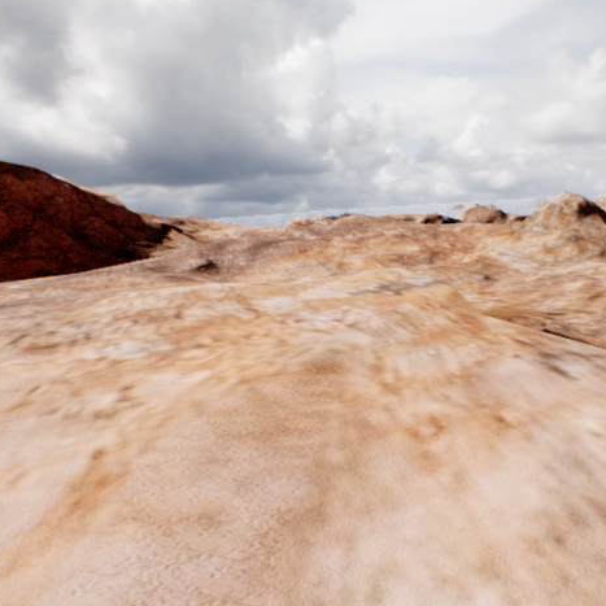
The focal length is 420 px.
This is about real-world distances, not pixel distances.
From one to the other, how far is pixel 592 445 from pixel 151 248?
33.5m

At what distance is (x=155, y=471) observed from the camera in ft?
8.90

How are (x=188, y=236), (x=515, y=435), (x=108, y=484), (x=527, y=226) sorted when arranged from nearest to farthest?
1. (x=108, y=484)
2. (x=515, y=435)
3. (x=527, y=226)
4. (x=188, y=236)

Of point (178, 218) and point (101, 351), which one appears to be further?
point (178, 218)

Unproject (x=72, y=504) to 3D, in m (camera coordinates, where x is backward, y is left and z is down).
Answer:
(-2.53, 1.36, 1.21)

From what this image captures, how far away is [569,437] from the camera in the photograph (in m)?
2.76

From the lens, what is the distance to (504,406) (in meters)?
3.23

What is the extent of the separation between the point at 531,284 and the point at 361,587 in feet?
40.1

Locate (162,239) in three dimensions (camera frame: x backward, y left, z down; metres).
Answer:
(-36.10, 11.25, -5.01)

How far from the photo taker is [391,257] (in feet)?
57.4

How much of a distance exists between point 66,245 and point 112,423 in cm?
2496

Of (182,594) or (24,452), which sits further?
(24,452)

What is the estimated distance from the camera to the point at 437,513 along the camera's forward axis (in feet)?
7.36

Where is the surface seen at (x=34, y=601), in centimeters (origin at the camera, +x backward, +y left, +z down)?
(-194, 123, 138)

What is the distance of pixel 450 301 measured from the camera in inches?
240

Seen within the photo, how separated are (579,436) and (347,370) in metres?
2.12

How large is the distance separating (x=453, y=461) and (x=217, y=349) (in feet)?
10.2

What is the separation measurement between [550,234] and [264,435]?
2133 cm

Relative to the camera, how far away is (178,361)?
4669 millimetres

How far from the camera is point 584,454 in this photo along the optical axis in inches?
101

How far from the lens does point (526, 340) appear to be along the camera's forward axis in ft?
15.1

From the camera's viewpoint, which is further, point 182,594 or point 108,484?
point 108,484

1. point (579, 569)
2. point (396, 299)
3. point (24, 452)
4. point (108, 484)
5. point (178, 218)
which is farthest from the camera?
point (178, 218)
